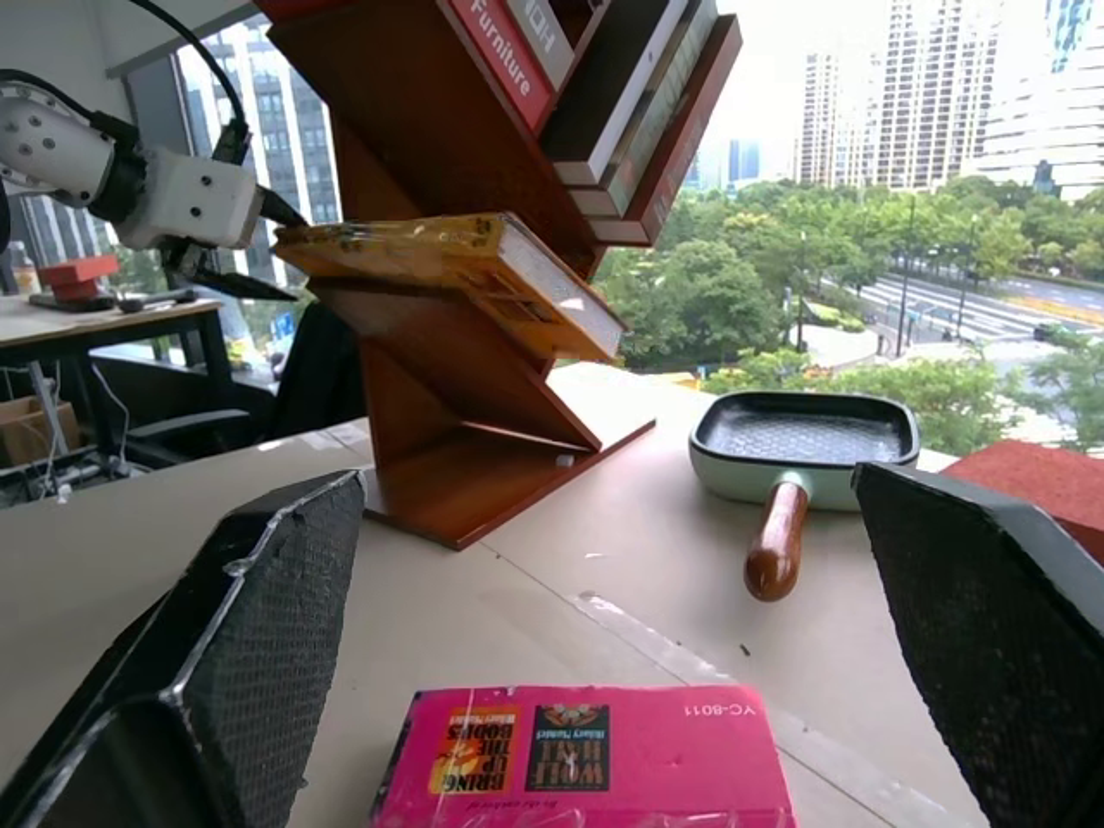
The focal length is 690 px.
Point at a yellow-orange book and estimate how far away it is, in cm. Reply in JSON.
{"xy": [451, 264], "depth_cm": 39.2}
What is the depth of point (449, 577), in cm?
42.9
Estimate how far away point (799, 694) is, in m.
0.30
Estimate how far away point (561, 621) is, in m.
0.38
